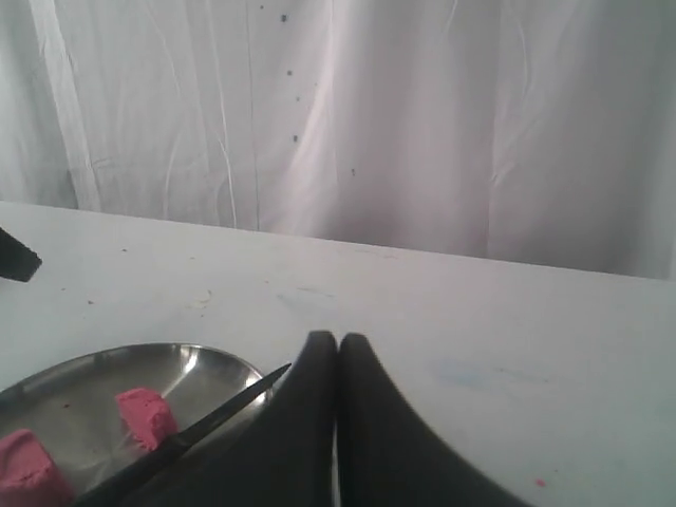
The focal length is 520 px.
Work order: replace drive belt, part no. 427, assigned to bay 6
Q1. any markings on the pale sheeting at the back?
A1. Yes, it has a scatter of small dark spots, plus creases and folds.

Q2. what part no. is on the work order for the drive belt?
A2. Part no. 427

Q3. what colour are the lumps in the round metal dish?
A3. They're bright pink.

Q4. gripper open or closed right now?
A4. It looks closed, or very nearly, with the two dark fingers together.

Q5. From where this photo was taken, how far away is the spot at pixel [642, 285], in inches? Roughly is fine. Just the number.
A5. 25

Q6. How do the spot at pixel [267, 139] and the spot seen at [202, 364] compare, which is closer to the camera?
A6. spot seen at [202, 364]

